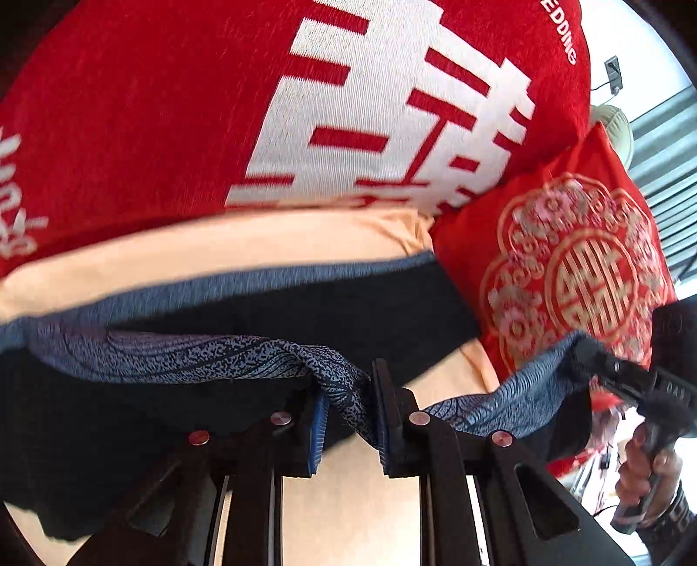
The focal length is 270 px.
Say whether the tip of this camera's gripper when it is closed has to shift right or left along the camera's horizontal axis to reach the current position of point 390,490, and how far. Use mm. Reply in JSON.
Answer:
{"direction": "right", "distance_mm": 39}

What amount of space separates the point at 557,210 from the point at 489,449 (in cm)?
32.7

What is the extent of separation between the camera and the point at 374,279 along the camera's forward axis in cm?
28.1

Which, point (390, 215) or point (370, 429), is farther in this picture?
point (390, 215)

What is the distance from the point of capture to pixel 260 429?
0.229ft

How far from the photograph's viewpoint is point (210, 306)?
0.651 feet

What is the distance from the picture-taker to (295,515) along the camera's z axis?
15.8 centimetres

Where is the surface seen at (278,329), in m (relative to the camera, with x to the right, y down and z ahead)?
(-0.060, 0.028, 0.217)

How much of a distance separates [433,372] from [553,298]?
0.563 feet

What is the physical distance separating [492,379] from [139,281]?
404mm

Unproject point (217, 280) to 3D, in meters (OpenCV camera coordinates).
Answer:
(-0.112, -0.014, 0.207)

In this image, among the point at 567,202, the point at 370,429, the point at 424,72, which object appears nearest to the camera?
the point at 370,429

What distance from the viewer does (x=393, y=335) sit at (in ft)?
0.861

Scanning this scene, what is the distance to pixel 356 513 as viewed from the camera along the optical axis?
0.180m

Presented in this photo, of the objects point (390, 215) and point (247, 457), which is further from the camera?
point (390, 215)

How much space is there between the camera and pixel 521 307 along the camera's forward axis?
0.920ft

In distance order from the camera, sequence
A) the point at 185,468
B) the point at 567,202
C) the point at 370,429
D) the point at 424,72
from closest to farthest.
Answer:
the point at 185,468 → the point at 370,429 → the point at 424,72 → the point at 567,202

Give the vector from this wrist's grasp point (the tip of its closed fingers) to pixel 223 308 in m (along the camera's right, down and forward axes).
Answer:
(-0.104, -0.024, 0.072)

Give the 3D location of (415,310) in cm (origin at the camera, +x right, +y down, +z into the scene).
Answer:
(7.3, 1.6, 28.8)

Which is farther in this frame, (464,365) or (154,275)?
(464,365)

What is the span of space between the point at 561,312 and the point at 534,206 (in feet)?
0.455

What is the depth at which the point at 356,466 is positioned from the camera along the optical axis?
0.196 m

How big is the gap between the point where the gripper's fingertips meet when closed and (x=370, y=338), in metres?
0.121

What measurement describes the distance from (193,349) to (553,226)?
0.373m

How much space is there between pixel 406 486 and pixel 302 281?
225mm

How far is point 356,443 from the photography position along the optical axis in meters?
0.204

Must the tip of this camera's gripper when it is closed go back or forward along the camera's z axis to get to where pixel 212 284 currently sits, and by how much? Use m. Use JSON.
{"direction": "forward", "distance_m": 0.074}
